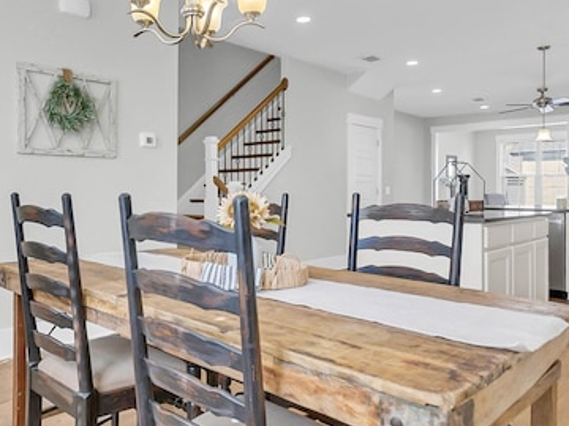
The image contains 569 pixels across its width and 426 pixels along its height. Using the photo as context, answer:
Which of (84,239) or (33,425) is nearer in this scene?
(33,425)

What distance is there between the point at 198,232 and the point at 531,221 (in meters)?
4.47

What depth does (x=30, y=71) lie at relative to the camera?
9.94 ft

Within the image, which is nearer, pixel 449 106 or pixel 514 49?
pixel 514 49

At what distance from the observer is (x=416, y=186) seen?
1145 centimetres

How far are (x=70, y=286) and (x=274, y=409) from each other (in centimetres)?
68

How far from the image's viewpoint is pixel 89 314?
156 cm

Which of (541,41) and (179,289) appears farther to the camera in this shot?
(541,41)

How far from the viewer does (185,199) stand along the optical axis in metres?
6.07

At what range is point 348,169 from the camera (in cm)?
693

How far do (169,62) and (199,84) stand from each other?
8.33 ft

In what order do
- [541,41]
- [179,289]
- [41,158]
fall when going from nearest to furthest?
[179,289] < [41,158] < [541,41]

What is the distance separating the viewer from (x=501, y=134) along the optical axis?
42.7ft

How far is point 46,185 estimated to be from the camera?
10.4ft

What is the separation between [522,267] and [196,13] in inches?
145

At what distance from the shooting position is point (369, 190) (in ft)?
24.2

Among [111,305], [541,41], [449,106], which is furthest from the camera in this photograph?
[449,106]

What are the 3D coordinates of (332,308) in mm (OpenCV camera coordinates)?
(119, 252, 1402)

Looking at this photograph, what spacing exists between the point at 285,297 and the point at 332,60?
5.28 metres

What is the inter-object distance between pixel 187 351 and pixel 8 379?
2.25m

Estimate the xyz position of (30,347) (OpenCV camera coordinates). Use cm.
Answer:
(-90, 48, 170)

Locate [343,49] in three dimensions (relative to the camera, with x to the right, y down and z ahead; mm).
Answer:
(651, -1880, 5864)

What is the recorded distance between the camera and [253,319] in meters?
0.94
